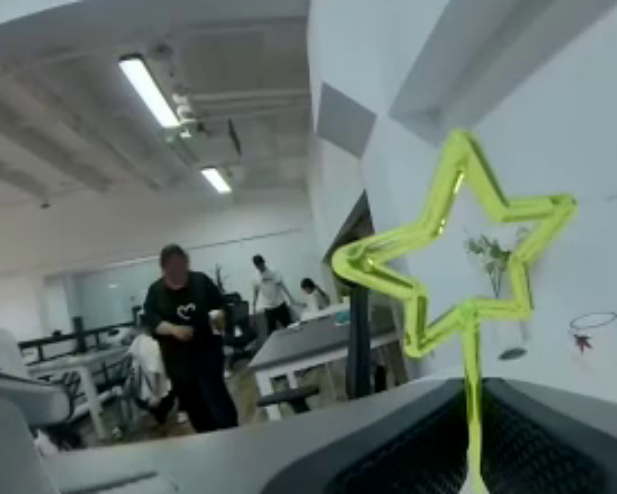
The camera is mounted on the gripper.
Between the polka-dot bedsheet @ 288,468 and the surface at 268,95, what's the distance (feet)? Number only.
No polka-dot bedsheet in view

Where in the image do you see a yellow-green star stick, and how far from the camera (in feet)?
452,248, 3.0ft

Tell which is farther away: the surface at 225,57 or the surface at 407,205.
surface at 225,57

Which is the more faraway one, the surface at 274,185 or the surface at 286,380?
surface at 274,185

